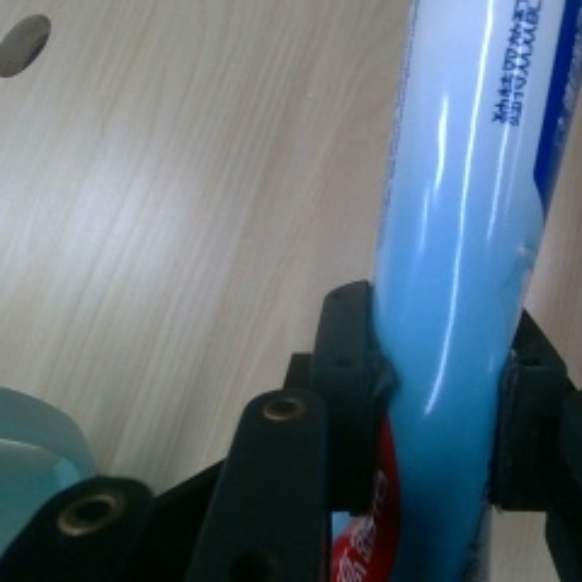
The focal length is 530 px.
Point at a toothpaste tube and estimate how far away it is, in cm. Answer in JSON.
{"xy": [495, 52], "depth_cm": 7.0}
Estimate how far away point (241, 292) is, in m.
0.215
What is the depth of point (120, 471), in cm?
20.9
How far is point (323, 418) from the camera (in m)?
0.069
